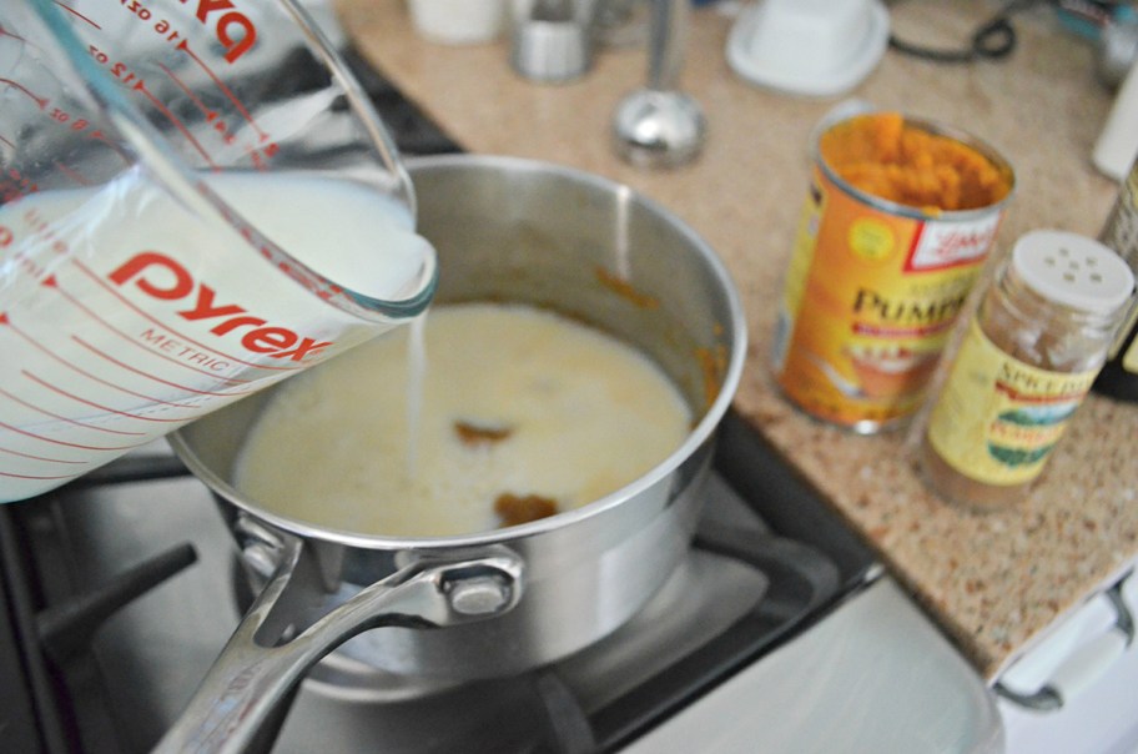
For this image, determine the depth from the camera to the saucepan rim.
0.386 m.
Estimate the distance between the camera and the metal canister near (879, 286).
0.453 m.
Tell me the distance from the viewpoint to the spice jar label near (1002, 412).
0.438 m.
